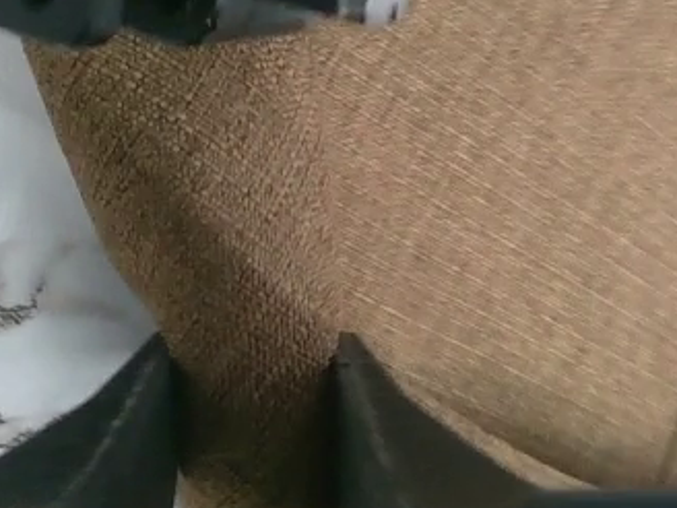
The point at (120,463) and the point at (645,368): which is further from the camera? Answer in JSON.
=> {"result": "point at (645,368)"}
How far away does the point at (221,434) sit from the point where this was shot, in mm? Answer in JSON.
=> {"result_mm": 137}
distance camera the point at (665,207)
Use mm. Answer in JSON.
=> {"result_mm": 190}
